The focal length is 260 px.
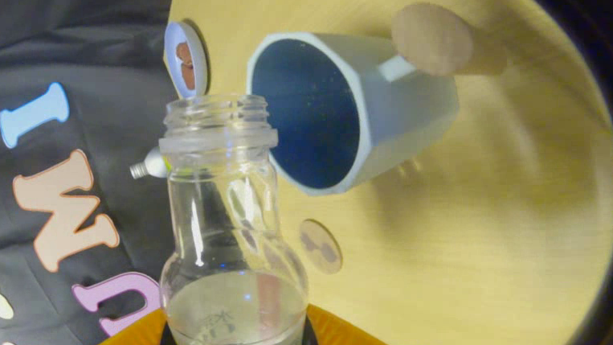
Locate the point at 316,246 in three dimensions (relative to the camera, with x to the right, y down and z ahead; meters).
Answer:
(0.017, 0.122, 0.370)

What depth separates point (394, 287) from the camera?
10.86 inches

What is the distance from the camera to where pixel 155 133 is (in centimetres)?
68.7

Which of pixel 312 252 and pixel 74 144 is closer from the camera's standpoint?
pixel 312 252

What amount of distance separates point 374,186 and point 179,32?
0.447 metres

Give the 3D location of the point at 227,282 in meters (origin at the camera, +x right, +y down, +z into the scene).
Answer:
(-0.026, 0.044, 0.082)

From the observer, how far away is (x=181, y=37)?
396mm

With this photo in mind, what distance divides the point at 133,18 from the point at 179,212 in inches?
39.59

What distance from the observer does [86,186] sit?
0.564 metres

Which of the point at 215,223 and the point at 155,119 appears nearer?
the point at 215,223

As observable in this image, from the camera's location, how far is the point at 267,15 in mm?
258

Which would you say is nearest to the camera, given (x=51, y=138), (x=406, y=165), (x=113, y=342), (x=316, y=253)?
(x=113, y=342)

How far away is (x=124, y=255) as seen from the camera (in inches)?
23.82

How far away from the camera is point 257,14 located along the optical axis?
0.266 meters

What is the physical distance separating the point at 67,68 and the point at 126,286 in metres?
0.855

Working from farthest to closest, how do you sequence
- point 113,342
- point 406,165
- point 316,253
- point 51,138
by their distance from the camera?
point 51,138 → point 316,253 → point 406,165 → point 113,342

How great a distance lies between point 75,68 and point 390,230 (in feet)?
3.174

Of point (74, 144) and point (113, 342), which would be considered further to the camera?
point (74, 144)

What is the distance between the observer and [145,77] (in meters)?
0.668

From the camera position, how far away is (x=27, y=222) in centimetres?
43.9

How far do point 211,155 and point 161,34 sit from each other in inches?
36.58

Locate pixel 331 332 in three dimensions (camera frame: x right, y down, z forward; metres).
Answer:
(0.016, 0.082, 0.100)

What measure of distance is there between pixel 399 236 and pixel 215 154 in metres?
0.231
